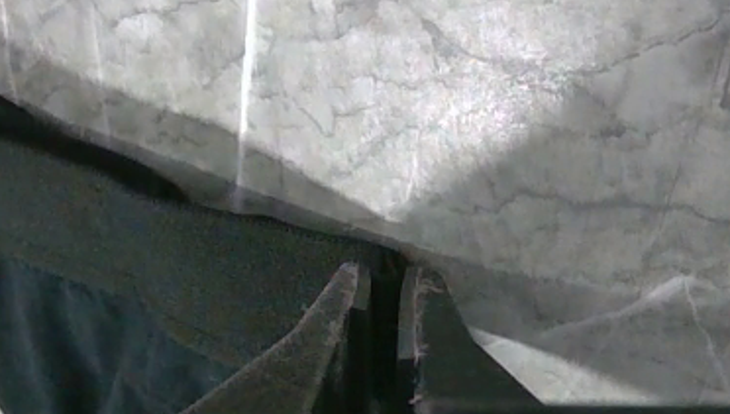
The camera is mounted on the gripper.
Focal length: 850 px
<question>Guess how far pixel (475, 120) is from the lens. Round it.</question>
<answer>Approximately 13 centimeters.</answer>
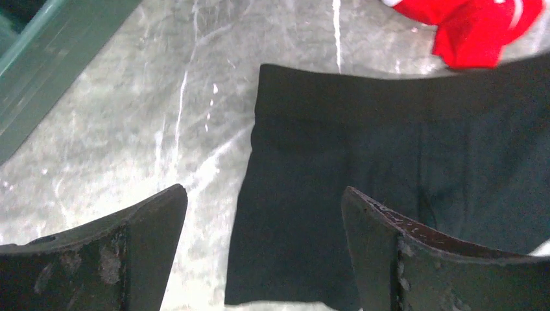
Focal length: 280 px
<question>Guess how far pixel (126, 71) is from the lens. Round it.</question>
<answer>Approximately 20 centimeters.</answer>
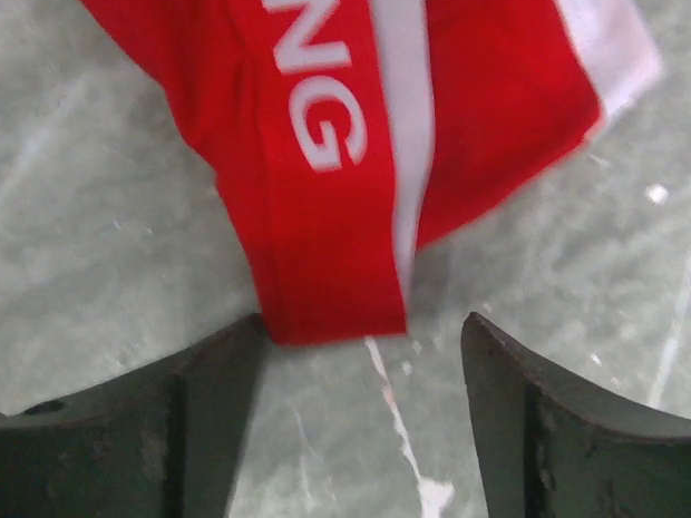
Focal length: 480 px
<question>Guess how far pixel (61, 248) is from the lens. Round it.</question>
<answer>Approximately 14 centimeters.</answer>
